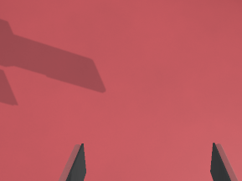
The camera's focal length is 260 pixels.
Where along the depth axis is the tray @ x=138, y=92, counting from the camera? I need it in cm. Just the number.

17.3

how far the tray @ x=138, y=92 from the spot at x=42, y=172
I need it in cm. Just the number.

7.7

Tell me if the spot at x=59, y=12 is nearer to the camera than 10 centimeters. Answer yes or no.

no

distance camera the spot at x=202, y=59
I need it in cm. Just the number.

17.7

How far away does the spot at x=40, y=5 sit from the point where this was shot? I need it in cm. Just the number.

17.5

